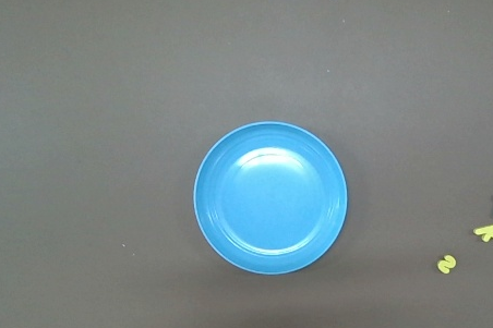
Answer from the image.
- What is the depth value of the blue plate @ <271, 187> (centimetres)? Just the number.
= 56.0
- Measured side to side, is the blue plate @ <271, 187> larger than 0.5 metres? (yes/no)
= no
